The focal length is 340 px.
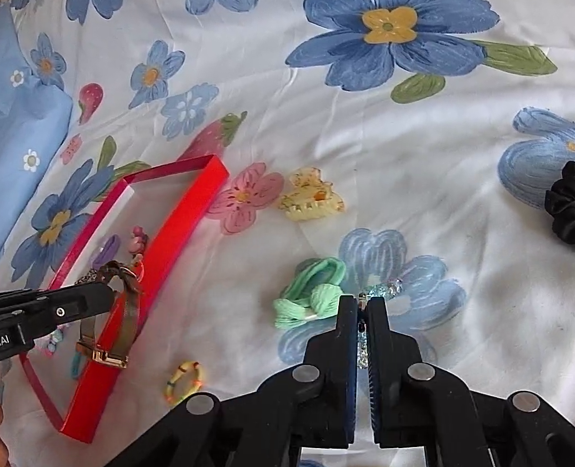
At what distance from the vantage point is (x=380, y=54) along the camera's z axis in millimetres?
362

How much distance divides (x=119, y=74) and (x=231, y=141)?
44.0cm

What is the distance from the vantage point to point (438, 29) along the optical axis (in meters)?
0.340

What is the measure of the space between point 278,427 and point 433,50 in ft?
1.303

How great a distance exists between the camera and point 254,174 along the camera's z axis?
0.320 m

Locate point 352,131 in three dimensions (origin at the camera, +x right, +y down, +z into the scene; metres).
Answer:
(0.055, -0.089, 0.285)

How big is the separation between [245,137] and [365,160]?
0.157 meters

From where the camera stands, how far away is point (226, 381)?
0.647 feet

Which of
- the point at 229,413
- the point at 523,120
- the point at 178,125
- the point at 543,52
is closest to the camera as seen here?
the point at 229,413

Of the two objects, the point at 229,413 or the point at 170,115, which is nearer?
the point at 229,413

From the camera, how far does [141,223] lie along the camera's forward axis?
37.3 centimetres

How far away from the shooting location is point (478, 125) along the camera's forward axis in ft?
0.775

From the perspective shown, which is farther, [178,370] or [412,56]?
[412,56]

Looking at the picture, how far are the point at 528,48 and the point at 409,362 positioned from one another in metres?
0.379

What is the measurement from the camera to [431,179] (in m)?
0.215

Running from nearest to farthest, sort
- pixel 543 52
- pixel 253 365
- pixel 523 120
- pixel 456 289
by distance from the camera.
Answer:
1. pixel 456 289
2. pixel 253 365
3. pixel 523 120
4. pixel 543 52

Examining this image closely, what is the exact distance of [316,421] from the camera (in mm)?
63

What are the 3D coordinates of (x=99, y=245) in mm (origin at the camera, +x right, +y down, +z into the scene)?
(-254, 18, 408)

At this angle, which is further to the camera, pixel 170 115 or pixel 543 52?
pixel 170 115

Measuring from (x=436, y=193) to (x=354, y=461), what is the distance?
0.170 metres

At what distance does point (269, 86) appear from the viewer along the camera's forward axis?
41.2cm

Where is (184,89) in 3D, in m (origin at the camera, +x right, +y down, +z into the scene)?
(-0.180, -0.234, 0.518)

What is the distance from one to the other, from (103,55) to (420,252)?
727 mm
